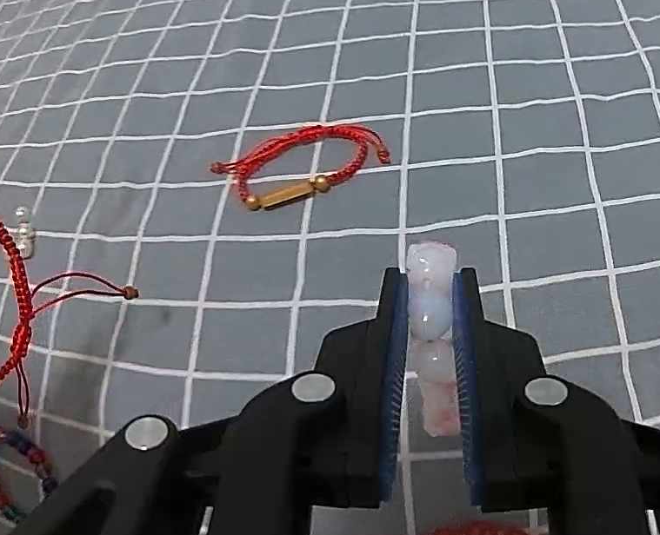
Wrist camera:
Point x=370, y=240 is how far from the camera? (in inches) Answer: 10.3
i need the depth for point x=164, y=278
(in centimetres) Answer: 27.9
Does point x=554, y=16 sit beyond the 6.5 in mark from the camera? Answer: yes
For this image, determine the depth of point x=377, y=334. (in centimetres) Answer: 9.6
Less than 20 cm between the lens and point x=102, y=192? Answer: no
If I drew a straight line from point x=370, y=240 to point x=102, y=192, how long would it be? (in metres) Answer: 0.178
